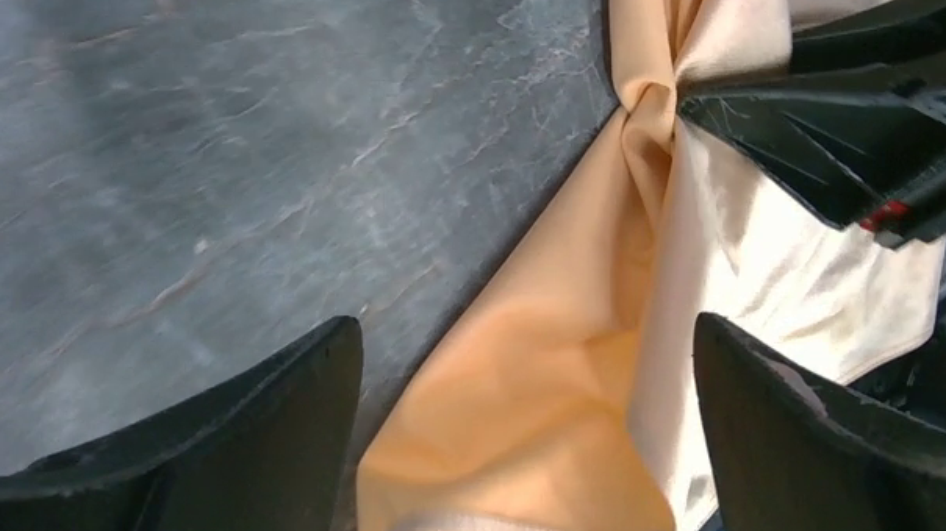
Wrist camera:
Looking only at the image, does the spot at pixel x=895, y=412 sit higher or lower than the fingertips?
In the image, the spot at pixel x=895, y=412 appears lower than the fingertips.
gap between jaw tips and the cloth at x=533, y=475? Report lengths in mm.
Around 104 mm to the cloth at x=533, y=475.
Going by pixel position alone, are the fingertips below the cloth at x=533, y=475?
No.
